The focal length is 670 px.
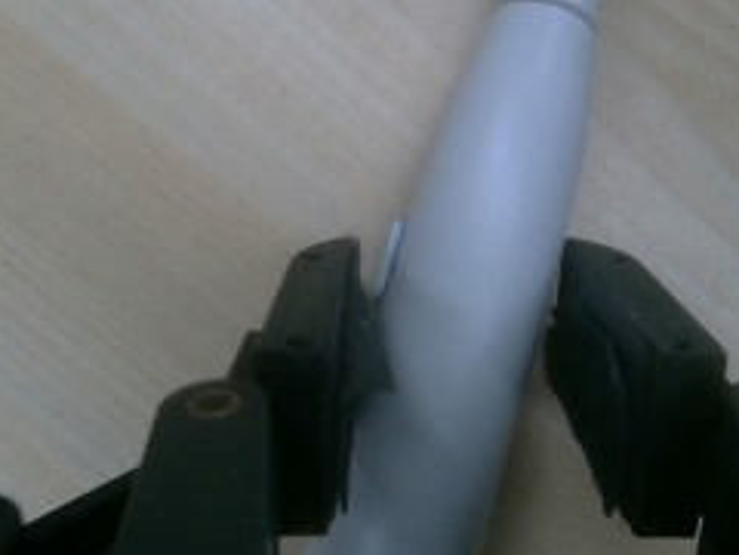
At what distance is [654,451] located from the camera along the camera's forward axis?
0.071 metres

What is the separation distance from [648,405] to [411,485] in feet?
0.104

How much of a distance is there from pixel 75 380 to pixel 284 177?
52 millimetres

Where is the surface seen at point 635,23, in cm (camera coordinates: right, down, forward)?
(4.9, -4.7, 11.9)

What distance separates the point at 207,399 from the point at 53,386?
6.6cm

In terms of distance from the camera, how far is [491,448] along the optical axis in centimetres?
8.9

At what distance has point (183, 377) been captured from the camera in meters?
0.121

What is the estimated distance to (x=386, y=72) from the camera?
0.120 meters

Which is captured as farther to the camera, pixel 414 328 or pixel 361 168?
pixel 361 168

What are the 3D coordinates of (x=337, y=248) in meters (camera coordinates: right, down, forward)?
(-0.004, -0.004, 0.093)

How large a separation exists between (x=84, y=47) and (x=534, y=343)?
9.5cm

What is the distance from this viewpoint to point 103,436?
0.398 feet

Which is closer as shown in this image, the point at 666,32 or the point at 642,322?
the point at 642,322

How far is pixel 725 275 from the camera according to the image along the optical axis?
118mm

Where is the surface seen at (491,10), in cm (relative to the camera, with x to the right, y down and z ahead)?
(2.2, -4.9, 11.9)

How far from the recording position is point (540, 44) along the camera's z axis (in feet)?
0.292

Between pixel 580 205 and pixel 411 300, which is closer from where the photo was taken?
pixel 411 300

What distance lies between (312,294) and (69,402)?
6.4cm

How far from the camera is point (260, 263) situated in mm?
121

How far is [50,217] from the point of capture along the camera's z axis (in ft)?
0.399

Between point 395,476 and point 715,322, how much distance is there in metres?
0.069
